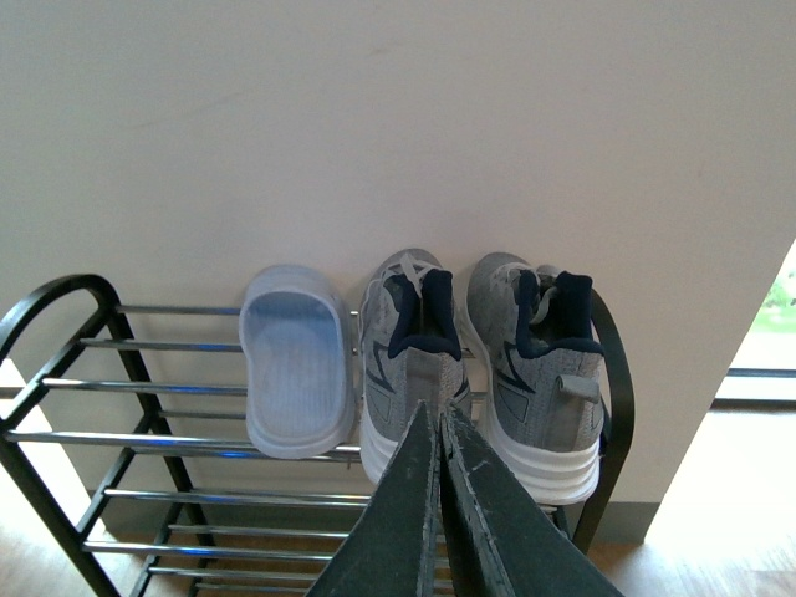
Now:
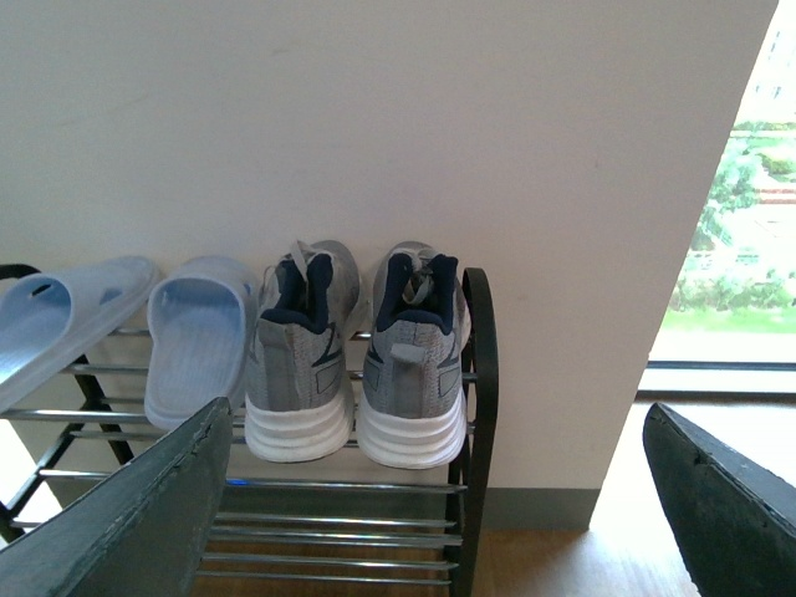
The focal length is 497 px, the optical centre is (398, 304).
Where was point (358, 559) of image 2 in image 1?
hidden
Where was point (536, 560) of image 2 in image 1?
hidden
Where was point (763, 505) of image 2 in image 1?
on the gripper
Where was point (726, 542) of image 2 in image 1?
on the gripper
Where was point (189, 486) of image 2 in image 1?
on the gripper
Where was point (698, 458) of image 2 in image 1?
on the gripper
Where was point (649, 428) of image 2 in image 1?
on the gripper
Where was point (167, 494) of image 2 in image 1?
on the gripper
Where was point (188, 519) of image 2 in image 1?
on the gripper
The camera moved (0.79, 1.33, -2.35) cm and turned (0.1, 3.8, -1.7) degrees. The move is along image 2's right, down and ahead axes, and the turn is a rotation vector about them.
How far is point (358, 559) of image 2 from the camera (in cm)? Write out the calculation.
Same point in image 1: hidden, so can't triangulate
Estimated depth ≈ 78.0 cm
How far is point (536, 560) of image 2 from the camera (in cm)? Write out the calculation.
Same point in image 1: hidden, so can't triangulate
Estimated depth ≈ 83.7 cm
